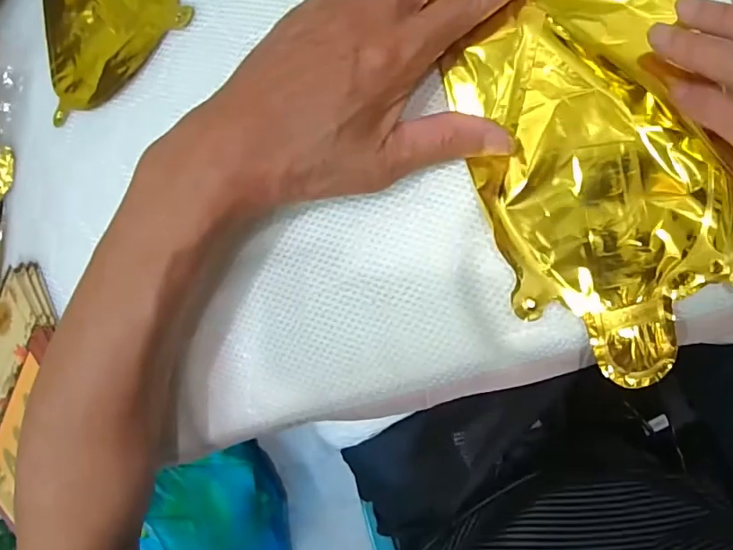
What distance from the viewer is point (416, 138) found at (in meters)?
0.237

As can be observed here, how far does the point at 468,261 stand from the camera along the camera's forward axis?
0.258m

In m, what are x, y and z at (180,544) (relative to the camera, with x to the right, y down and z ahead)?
(-0.316, 0.395, 0.762)

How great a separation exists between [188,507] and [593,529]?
704 millimetres

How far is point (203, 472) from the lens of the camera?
2.833ft

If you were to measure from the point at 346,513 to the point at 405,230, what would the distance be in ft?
2.969

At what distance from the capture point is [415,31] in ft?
0.733

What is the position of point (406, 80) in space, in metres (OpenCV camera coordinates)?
(0.013, -0.083, 0.227)

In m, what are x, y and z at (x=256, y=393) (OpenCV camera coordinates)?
(-0.063, 0.063, 0.300)

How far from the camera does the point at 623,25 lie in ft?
0.740

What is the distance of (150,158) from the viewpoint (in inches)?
9.21

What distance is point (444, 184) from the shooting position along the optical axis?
26.0 cm

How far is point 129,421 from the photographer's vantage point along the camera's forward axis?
0.237m

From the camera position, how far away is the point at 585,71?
0.235m

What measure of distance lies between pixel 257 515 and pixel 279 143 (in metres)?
0.859
